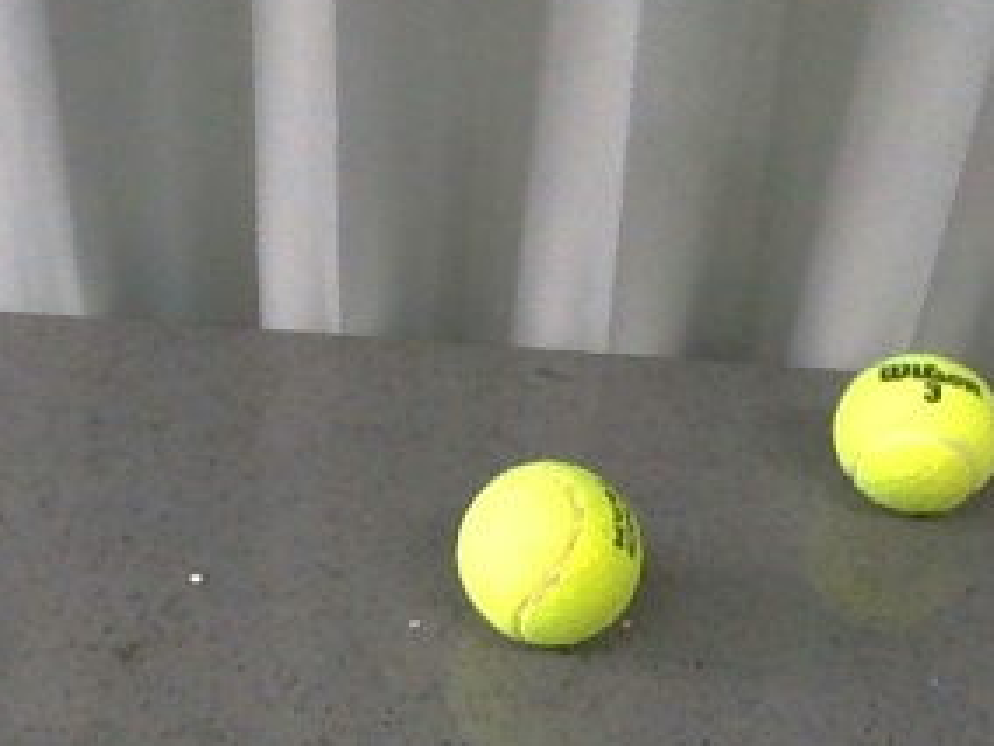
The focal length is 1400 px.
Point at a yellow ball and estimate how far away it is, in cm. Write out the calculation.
Position in the image: (915, 422)
Edges: (918, 355), (918, 513)
Size in pixels = 513 - 355 = 158 px
Real size ≈ 6.7 cm
Distance = focal length * real size / size in pixels = 1400 * 6.7 / 158 = 59.4 cm
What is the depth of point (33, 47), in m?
0.648
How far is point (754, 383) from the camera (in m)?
0.707
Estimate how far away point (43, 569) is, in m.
0.545
